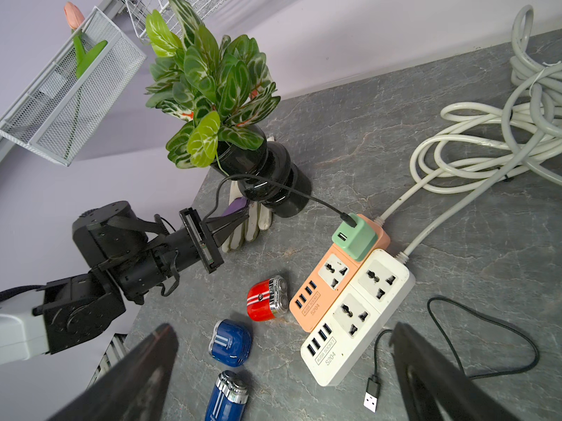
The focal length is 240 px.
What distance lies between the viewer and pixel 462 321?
244 mm

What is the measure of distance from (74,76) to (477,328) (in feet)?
2.616

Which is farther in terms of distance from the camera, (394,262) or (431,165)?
(431,165)

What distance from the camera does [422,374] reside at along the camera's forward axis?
72 mm

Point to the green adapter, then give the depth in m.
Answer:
[354,237], 0.269 m

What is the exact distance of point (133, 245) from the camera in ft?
0.932

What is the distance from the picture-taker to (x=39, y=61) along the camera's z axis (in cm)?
48.1

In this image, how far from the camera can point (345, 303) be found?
0.956ft

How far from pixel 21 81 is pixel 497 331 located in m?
0.844

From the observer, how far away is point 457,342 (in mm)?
240

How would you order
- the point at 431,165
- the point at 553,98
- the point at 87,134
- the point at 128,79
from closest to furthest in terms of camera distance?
the point at 553,98 → the point at 431,165 → the point at 87,134 → the point at 128,79

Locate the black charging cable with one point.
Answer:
[301, 193]

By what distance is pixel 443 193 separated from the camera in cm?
30.2

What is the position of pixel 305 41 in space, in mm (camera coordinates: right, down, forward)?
(52, -339, 499)

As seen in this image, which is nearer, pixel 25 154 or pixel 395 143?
pixel 395 143

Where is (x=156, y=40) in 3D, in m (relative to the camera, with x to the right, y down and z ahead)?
(-0.131, -0.168, 0.245)

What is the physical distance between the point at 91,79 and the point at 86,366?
661mm

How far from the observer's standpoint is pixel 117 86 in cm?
51.4

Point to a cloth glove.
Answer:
[252, 225]

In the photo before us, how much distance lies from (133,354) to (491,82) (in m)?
0.469
